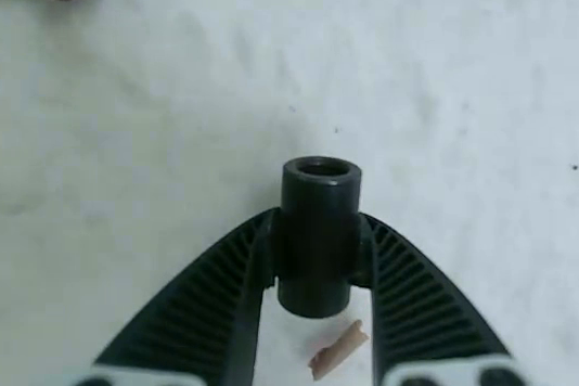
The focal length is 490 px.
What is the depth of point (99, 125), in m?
0.134
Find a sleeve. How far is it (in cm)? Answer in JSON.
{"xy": [319, 193], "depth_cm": 11.0}
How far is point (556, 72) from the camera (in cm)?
13.3
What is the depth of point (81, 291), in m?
0.141
